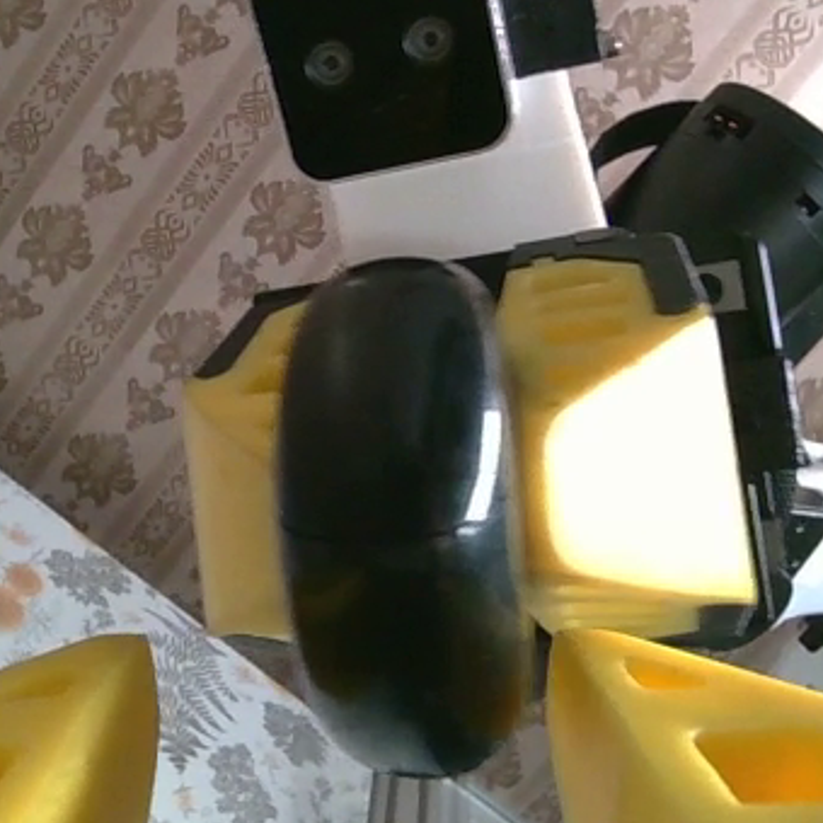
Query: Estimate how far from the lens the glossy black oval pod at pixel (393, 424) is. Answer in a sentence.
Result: It's roughly 7.7 cm from the lens.
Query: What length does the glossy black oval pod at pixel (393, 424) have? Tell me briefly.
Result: Roughly 4.7 cm at its longest.
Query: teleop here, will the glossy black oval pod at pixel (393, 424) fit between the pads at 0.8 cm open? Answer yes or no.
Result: no
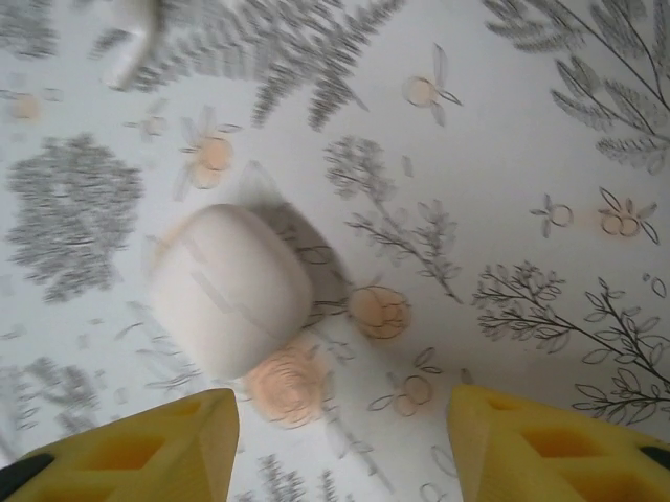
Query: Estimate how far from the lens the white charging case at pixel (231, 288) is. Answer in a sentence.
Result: It's roughly 11.2 cm from the lens.
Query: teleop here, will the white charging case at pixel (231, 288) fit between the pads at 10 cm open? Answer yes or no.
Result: yes
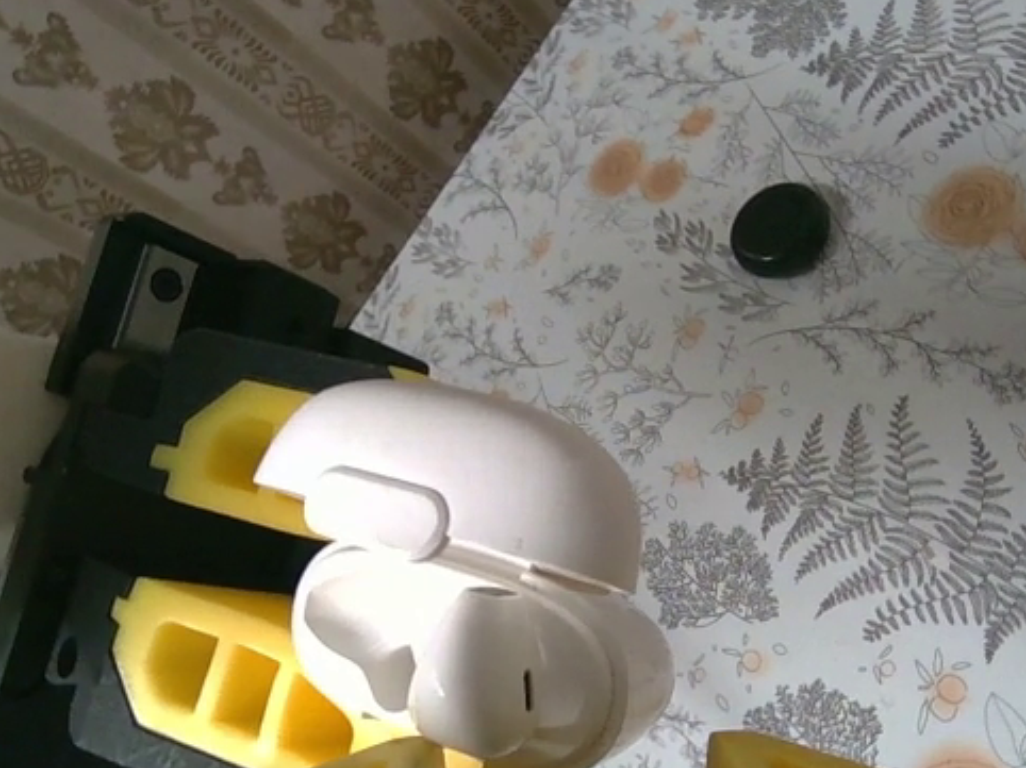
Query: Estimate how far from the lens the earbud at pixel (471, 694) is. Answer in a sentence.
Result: It's roughly 7.9 cm from the lens.
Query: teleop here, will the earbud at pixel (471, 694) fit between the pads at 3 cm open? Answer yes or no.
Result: yes
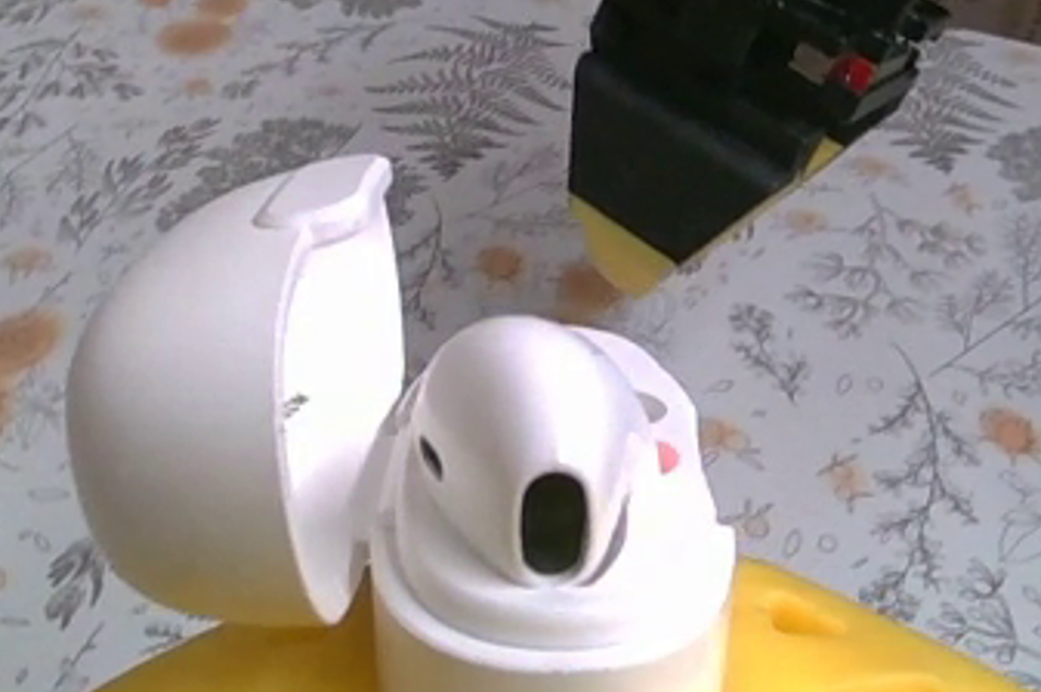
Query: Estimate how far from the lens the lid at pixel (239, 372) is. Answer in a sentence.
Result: It's roughly 5.9 cm from the lens.
